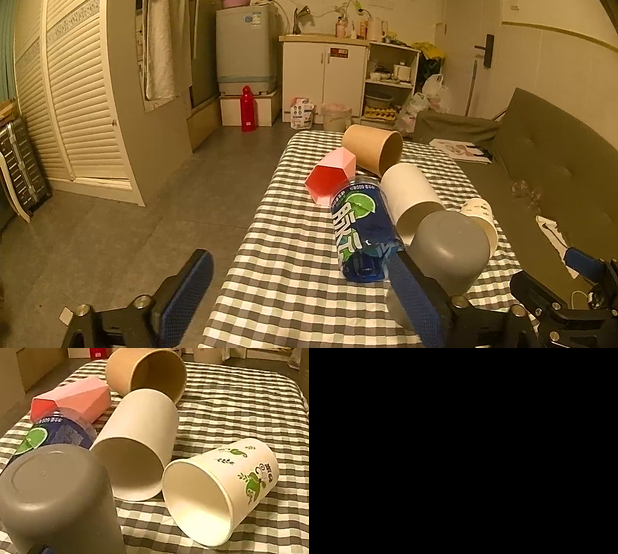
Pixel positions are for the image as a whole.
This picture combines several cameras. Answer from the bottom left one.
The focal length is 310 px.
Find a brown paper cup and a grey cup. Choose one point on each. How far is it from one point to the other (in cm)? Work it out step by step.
Brown paper cup: pixel (146, 372), depth ≈ 42.1 cm
Grey cup: pixel (68, 522), depth ≈ 13.9 cm
Offset in the image plane ≈ 15.2 cm
Depth offset = 42.1 - 13.9 = 28.2 cm
Straight-line distance = sqrt(offset in the image plane^2 + depth offset^2) = sqrt(15.2^2 + 28.2^2) = 32.0 cm
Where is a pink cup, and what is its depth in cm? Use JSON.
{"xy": [72, 398], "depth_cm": 32.6}
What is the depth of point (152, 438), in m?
0.25
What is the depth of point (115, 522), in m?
0.17
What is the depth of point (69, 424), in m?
0.26
